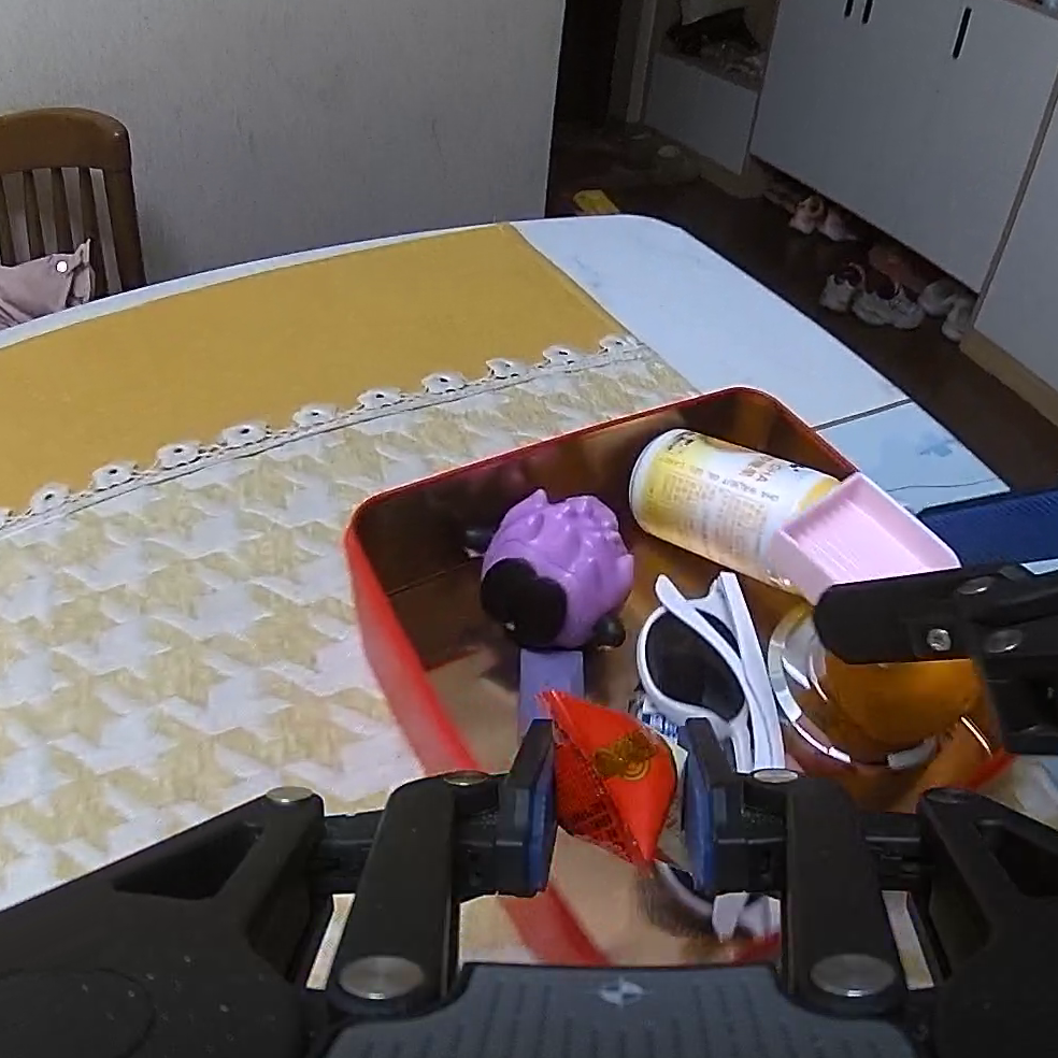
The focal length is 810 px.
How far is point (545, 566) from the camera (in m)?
0.265
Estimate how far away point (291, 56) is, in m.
0.907
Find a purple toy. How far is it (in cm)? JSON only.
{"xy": [557, 566], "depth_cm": 26.5}
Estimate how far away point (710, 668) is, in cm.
25.7
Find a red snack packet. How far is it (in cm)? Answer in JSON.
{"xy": [611, 765], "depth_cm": 11.9}
